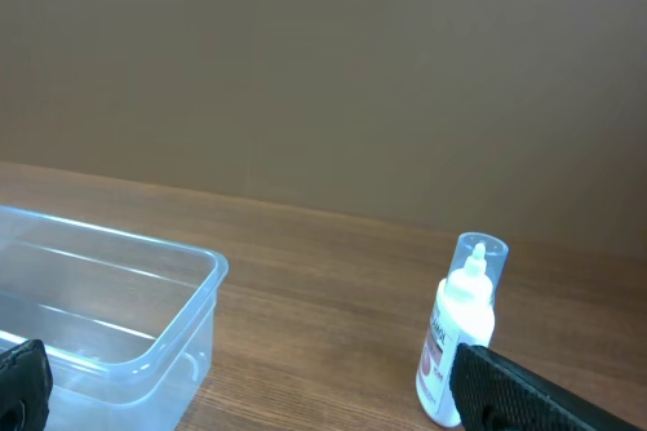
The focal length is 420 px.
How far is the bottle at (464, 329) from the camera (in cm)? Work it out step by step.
Physical size ≈ 4.0 cm
Opposite edges: (430, 322), (491, 336)
Apparent size = √((491 - 430)² + (336 - 322)²) = 63 px
Distance from the camera = focal length × physical size / apparent size = 420 × 4.0 / 63 = 26.7 cm
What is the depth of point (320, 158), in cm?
61.4
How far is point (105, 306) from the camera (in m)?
0.375
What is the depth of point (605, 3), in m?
0.451
